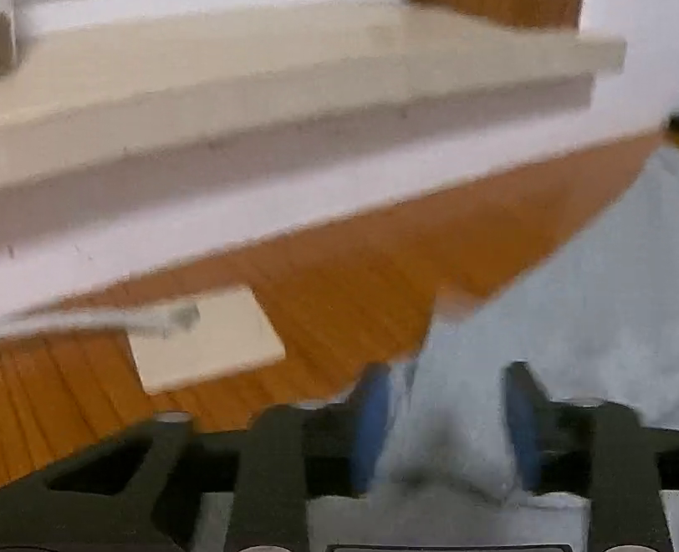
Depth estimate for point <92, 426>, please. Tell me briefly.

Point <92, 426> appears at a camera distance of 0.239 m.

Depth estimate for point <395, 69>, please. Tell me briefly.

Point <395, 69> appears at a camera distance of 0.312 m.

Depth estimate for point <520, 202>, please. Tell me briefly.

Point <520, 202> appears at a camera distance of 0.426 m.

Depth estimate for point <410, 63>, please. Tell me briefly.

Point <410, 63> appears at a camera distance of 0.315 m.

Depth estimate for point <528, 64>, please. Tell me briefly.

Point <528, 64> appears at a camera distance of 0.373 m.

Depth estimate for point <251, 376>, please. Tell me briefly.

Point <251, 376> appears at a camera distance of 0.271 m.

